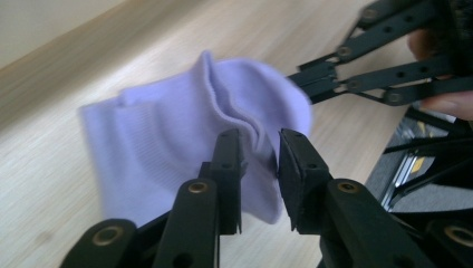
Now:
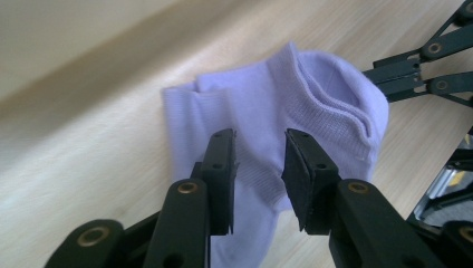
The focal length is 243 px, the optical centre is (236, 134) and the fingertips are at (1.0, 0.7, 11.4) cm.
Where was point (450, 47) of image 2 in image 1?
[357, 49]
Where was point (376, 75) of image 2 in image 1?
[299, 78]
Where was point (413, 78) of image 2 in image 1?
[331, 80]
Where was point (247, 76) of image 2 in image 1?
[172, 87]
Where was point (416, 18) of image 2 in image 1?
[341, 22]
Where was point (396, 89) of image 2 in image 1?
[318, 91]
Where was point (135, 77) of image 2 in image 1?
[54, 96]
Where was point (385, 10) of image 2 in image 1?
[312, 16]
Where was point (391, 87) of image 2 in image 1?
[313, 89]
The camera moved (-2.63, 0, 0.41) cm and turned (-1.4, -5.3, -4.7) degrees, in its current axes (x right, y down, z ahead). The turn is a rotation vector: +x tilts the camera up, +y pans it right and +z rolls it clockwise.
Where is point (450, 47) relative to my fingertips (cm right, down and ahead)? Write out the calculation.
In image 1: (357, 49)
Lens distortion: small
Without the rotation = (357, 49) rotated by (1.4, 5.3, 4.7) degrees = (395, 49)
Shift in x = 395 - 450 = -55 px
Pixels from centre = 395 - 236 = 159 px
Depth = (focal length * move right - pixels from centre * move ahead) / shift = (243 * (-2.63) - 159 * 0.41) / (-55) = (-639.09 - 65.19) / (-55) = -704.28 / (-55) = 12.8 cm
Right of the camera = (x - centre x) * depth / focal length = (450 - 236) * 12.8 / 243 = 11.3 cm
Down from the camera = (y - centre y) * depth / focal length = (47 - 134) * 12.8 / 243 = -4.6 cm
From the fingertips = (right, down, depth) - fingertips = (11.3, -4.6, 12.8) - (1.0, 0.7, 11.4) = (10.3, -5.3, 1.4) cm
Between the fingers? no
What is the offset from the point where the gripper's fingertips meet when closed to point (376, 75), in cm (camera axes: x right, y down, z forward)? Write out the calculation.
In image 1: (299, 78)
Lens distortion: small
Without the rotation = (299, 78) rotated by (1.4, 5.3, 4.7) degrees = (329, 76)
Shift in x = 329 - 376 = -47 px
Pixels from centre = 329 - 236 = 93 px
Depth = (focal length * move right - pixels from centre * move ahead) / shift = (243 * (-2.63) - 93 * 0.41) / (-47) = (-639.09 - 38.13) / (-47) = -677.22 / (-47) = 14.4 cm
Right of the camera = (x - centre x) * depth / focal length = (376 - 236) * 14.4 / 243 = 8.3 cm
Down from the camera = (y - centre y) * depth / focal length = (75 - 134) * 14.4 / 243 = -3.5 cm
From the fingertips = (right, down, depth) - fingertips = (8.3, -3.5, 14.4) - (1.0, 0.7, 11.4) = (7.3, -4.2, 3.0) cm
Between the fingers? no
